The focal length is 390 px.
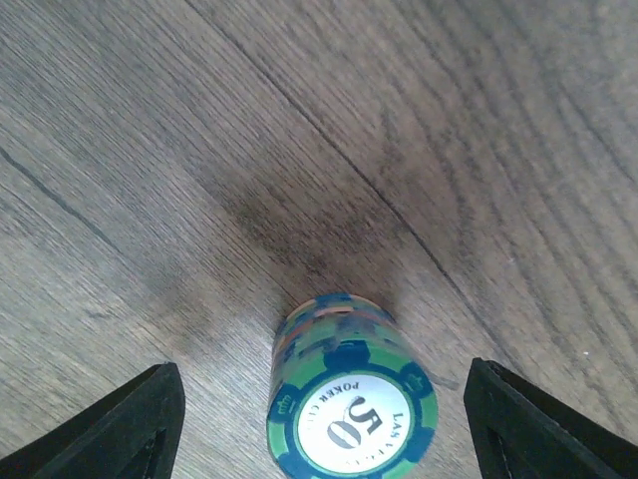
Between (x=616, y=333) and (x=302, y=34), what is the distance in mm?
137

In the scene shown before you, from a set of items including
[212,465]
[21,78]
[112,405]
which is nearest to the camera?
[112,405]

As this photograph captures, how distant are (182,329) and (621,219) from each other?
0.456ft

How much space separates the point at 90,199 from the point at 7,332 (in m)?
0.049

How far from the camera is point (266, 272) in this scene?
11.6 cm

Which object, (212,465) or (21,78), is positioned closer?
(21,78)

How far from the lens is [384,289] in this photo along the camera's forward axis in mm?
119

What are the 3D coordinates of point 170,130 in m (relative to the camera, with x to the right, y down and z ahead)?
(-0.041, -0.030, 0.104)

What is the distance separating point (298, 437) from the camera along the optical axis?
0.282ft

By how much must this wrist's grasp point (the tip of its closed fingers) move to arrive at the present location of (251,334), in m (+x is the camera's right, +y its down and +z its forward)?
(-0.022, -0.007, 0.025)

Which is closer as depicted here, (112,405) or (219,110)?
(112,405)

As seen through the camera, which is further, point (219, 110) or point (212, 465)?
point (212, 465)

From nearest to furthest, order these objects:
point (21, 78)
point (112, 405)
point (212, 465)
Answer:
1. point (112, 405)
2. point (21, 78)
3. point (212, 465)

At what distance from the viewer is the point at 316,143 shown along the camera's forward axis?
10.8 centimetres

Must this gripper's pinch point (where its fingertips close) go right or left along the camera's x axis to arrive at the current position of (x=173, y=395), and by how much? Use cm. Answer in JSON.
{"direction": "left", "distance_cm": 3.5}

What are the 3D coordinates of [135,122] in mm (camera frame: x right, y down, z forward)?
(-50, -32, 103)

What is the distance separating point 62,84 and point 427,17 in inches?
3.81

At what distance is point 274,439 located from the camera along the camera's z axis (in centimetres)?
8.6

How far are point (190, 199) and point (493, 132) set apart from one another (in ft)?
0.288

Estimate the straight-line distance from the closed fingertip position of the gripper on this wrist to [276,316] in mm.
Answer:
31

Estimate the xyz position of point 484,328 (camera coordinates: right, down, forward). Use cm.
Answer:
(5.2, 2.8, 12.5)

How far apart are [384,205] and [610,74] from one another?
7.3 cm

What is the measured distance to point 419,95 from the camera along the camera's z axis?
0.350 feet

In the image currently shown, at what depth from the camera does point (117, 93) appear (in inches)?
3.99

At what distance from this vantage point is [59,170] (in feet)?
0.343

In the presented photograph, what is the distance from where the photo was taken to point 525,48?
10.6cm

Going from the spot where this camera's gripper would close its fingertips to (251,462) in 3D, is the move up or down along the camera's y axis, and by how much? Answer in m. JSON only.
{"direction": "down", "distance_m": 0.039}
